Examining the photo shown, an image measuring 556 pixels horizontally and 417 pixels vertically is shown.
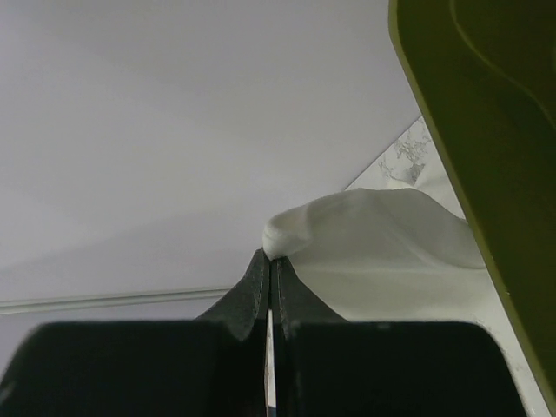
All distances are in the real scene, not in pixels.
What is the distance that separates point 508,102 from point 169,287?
94.8cm

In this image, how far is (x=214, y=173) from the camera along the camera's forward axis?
0.460m

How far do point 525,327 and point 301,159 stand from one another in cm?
35.3

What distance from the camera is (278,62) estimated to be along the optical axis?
1.006 ft

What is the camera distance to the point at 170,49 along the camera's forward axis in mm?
277

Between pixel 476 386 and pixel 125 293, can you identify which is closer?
pixel 476 386

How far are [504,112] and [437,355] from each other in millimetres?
216

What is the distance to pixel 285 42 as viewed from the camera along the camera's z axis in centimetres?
28.8

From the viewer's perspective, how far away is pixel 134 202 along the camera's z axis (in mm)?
498

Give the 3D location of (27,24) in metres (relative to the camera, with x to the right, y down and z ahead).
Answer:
(-0.178, -0.132, 0.241)

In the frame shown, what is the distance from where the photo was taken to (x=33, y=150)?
1.186 ft

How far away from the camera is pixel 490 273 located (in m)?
0.145

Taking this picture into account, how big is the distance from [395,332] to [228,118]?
1.160ft

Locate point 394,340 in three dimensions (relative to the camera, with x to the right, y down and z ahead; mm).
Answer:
(11, 13, 33)

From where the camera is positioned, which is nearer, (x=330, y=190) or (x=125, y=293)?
(x=330, y=190)

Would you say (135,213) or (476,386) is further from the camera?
(135,213)

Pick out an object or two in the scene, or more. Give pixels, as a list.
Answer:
- cloth (373, 234)

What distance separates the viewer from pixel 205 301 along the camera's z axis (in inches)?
40.85
